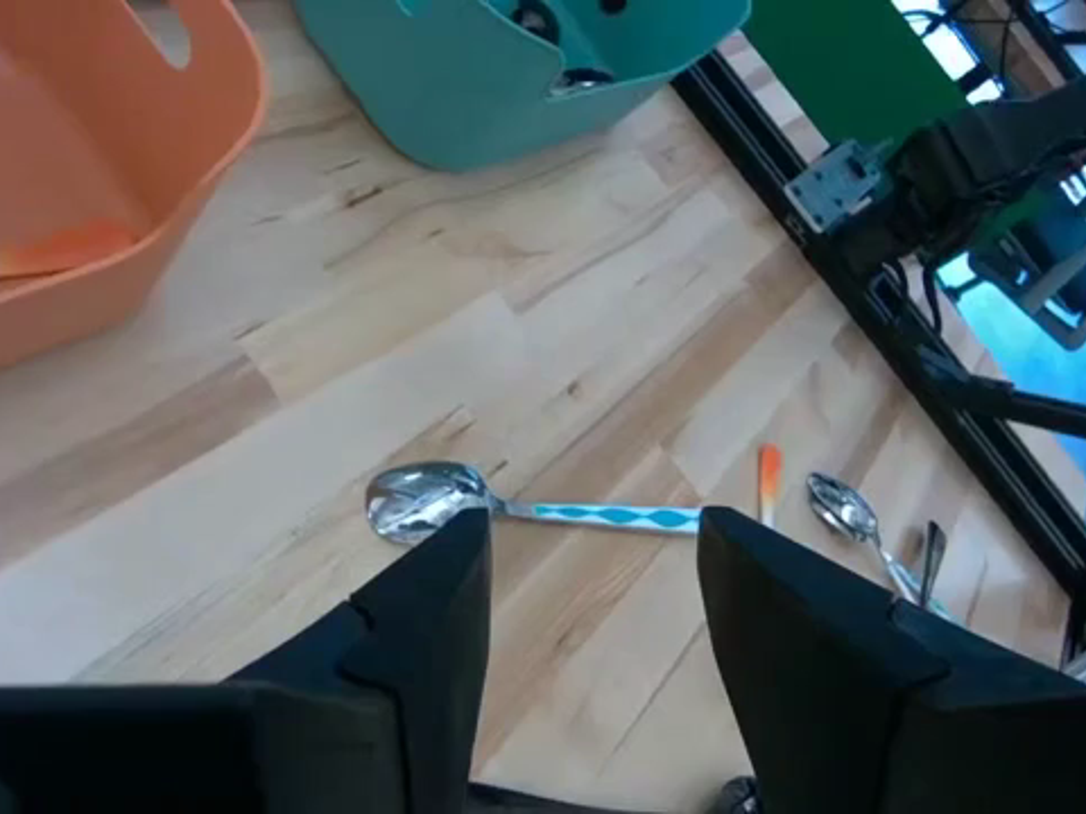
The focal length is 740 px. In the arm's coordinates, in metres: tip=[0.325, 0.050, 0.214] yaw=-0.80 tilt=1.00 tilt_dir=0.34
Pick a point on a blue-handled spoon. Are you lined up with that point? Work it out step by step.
Blue-handled spoon: pixel (535, 509)
Spot straight below the gripper: (236, 712)
Error right in the image: about 0.126 m
Error up in the image: about 0.106 m
Image right, in the arm's axes = (cos(yaw), sin(yaw)) = (cos(-0.80), sin(-0.80)) = (0.697, -0.717)
Image up, in the arm's axes = (-sin(yaw), cos(yaw)) = (0.717, 0.697)
Move = error right * image right + error up * image up = 0.126 * (0.697, -0.717) + 0.106 * (0.717, 0.697) = (0.164, -0.016) m
New position = tip + move = (0.325, 0.050) + (0.164, -0.016) = (0.489, 0.034) m
Length of the move = sqrt(0.164^2 + (-0.016)^2) = 0.165 m
Lined up (within 0.02 m)? 0.165 >= 0.02, so no
